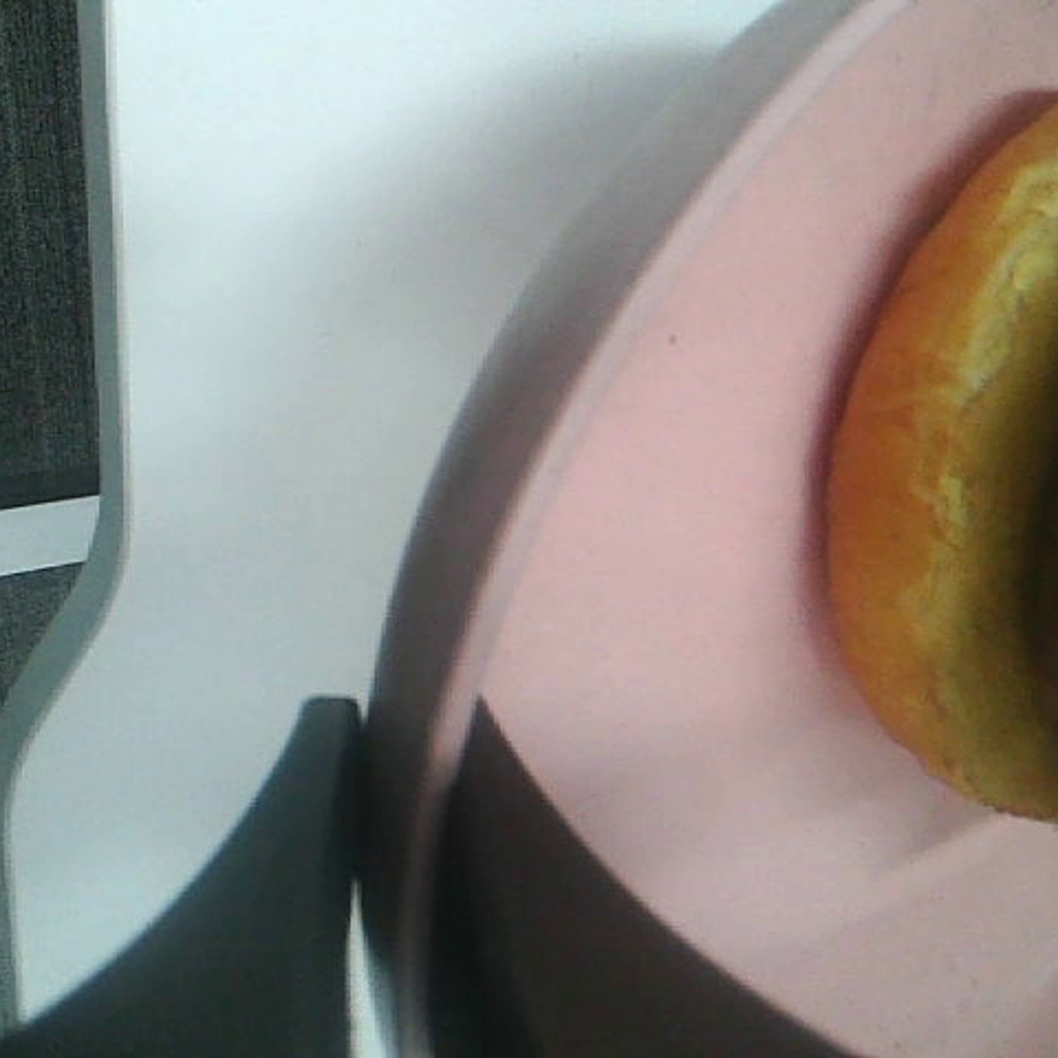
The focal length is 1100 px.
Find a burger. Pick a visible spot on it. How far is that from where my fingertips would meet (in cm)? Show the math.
Where the fingertips would meet: pixel (384, 772), depth ≈ 12.0 cm
Burger: pixel (968, 552), depth ≈ 13.0 cm
Forward = object depth - fingertip depth = 13.0 - 12.0 = 1.0 cm
Right of the fingertips ≈ 6.8 cm
Down from the fingertips ≈ -2.4 cm
Total distance = sqrt(forward^2 + right^2 + down^2) = sqrt(1.0^2 + 6.8^2 + (-2.4)^2) = 7.3 cm
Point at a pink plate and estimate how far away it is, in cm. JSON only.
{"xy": [649, 574], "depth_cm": 13.0}
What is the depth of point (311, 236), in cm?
18.9
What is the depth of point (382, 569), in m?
0.222
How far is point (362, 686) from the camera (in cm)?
23.1
